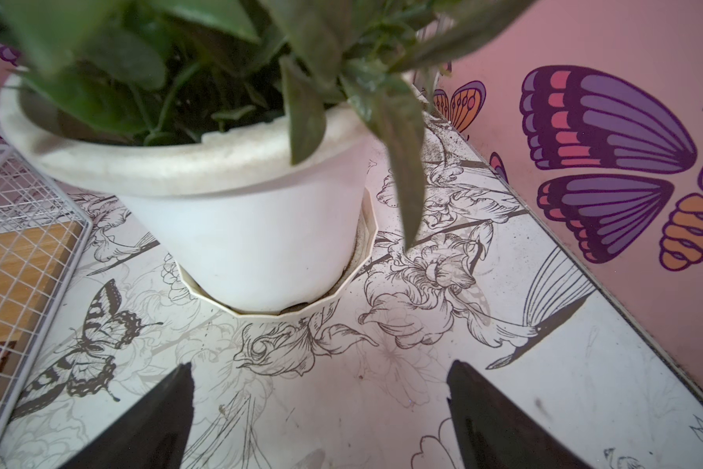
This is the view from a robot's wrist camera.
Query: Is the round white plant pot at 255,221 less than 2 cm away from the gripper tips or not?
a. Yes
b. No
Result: b
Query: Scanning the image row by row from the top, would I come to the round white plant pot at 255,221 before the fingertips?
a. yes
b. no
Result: a
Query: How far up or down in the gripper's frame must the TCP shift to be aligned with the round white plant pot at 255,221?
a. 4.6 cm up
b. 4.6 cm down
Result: a
